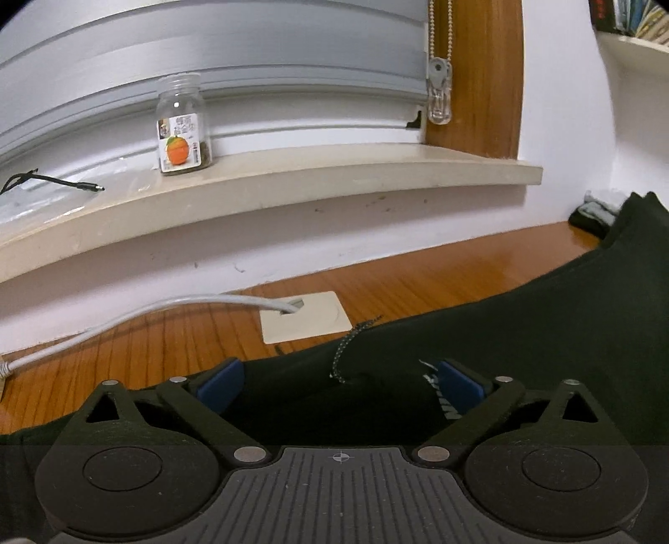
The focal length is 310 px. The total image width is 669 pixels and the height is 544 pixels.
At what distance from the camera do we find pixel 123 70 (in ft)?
0.620

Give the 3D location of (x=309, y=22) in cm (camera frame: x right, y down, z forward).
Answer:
(-3.5, -28.2, 24.9)

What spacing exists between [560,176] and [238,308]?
1.966 feet

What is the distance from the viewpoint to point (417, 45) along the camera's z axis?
1.020 feet

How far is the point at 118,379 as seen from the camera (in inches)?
7.07

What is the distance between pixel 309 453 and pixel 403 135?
424 millimetres

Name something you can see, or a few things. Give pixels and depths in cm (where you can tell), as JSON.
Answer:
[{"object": "jar", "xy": [182, 126], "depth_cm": 20.7}, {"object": "wooden counter", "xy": [418, 289], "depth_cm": 29.6}, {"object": "black garment", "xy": [522, 355]}, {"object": "window sill", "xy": [293, 180]}]

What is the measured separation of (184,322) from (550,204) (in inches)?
24.16

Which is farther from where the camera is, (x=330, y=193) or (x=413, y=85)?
(x=413, y=85)

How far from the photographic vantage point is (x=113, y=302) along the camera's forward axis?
0.227 metres

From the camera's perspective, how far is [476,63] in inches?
11.30

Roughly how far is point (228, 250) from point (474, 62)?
0.360m

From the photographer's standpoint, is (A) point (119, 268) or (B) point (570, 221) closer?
(A) point (119, 268)

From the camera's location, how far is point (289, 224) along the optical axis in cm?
28.2

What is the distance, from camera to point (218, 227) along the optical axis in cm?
25.0

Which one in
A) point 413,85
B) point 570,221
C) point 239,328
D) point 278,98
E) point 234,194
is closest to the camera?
point 234,194

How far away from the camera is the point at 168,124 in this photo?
0.203 m

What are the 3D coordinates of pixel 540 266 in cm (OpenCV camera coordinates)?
(26.2, -2.2, 35.1)
